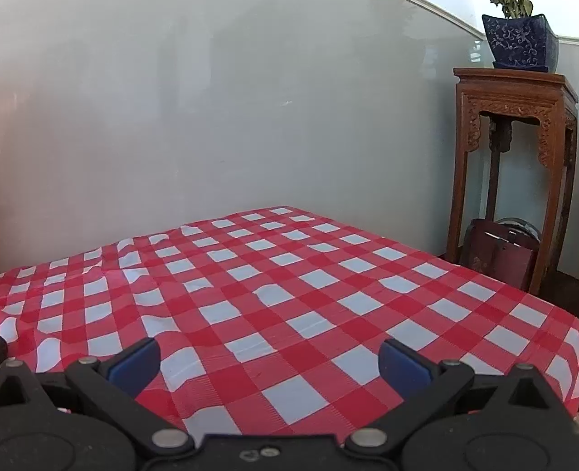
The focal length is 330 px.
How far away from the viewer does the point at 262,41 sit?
556mm

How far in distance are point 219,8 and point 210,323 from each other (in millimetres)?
533

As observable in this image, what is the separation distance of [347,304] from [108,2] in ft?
1.866

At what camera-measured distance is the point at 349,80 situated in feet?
2.243

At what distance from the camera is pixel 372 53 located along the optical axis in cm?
70.0

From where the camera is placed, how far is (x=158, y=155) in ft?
1.677

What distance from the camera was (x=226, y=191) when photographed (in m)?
0.592

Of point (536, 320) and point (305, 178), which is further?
point (305, 178)

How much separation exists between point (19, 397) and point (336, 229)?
465mm

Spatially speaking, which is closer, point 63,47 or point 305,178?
point 63,47

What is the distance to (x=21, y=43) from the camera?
1.087 ft

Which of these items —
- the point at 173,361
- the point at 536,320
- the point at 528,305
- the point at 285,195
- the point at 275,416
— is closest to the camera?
the point at 275,416

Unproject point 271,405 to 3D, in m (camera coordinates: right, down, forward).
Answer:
(-0.010, 0.104, 0.188)

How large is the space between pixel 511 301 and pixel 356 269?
17.5cm

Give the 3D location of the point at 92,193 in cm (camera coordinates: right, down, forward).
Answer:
(-30.7, -7.2, 46.3)

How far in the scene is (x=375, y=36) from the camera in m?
0.694

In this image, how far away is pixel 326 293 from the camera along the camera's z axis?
32.1 centimetres
